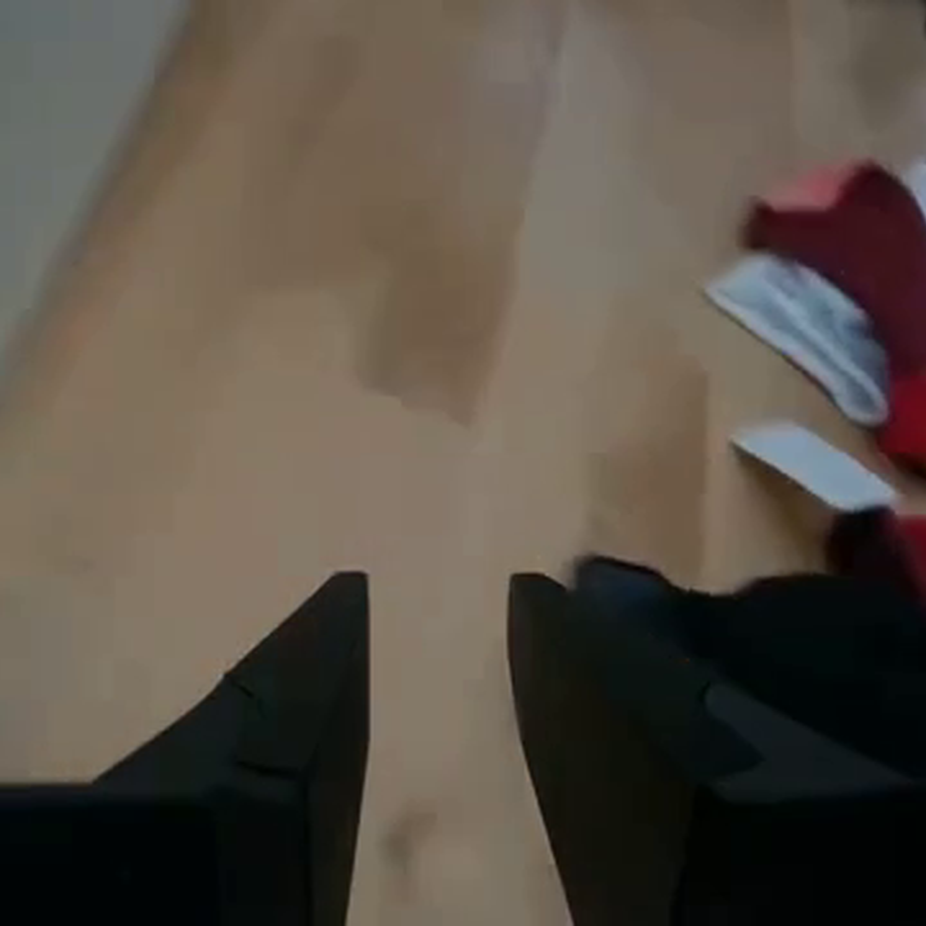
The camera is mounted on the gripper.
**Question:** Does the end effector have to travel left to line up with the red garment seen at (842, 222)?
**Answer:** No.

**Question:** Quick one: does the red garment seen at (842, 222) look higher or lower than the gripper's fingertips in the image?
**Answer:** Higher.

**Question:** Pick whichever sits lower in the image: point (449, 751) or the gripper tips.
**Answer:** Point (449, 751).

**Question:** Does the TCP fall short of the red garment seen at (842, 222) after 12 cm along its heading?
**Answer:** Yes.

